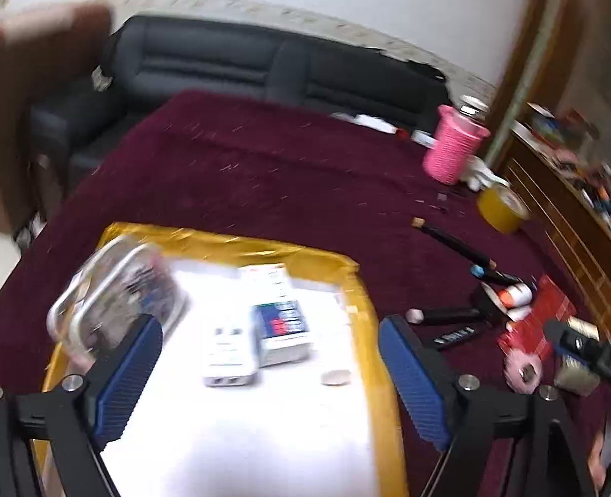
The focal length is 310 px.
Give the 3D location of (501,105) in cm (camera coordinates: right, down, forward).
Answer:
(115.1, -78.2, 137.1)

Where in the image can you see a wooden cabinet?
(574, 216)

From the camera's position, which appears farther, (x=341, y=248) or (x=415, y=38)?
(x=415, y=38)

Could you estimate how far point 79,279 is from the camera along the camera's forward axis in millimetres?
150

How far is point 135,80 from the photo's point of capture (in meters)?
1.13

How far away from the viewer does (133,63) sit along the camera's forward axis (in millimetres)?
1101

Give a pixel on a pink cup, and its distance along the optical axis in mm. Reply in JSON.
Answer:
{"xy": [453, 142], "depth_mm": 526}

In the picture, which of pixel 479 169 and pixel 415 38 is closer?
pixel 479 169

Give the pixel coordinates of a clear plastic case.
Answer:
(120,296)

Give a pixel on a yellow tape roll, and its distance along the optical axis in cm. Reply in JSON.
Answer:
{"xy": [502, 206], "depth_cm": 50.7}

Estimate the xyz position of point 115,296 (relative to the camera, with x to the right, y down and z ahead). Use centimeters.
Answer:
(-11.7, 3.2, 16.4)

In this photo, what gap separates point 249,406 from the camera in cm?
19.9

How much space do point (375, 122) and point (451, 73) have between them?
0.80 m

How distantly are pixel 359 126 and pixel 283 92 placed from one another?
2.572 ft

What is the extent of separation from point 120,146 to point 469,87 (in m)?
1.97

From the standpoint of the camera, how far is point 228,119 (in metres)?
0.52

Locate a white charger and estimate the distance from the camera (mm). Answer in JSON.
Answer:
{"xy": [230, 355], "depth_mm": 200}

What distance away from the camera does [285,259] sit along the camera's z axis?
0.27 m

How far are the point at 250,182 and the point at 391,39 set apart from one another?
1548 mm

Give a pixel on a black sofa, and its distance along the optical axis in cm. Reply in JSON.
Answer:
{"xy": [251, 60], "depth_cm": 121.3}

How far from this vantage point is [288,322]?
0.733 ft

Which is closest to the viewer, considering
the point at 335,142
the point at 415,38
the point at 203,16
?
the point at 335,142

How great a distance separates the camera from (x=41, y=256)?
21.4cm
